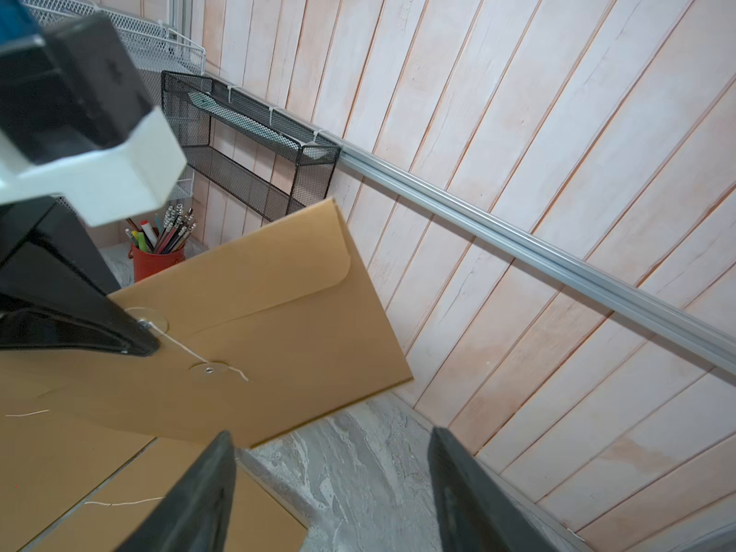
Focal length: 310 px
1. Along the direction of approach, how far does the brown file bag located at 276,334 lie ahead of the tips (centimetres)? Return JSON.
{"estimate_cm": 8.7}
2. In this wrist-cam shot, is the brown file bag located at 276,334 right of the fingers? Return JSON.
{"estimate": false}
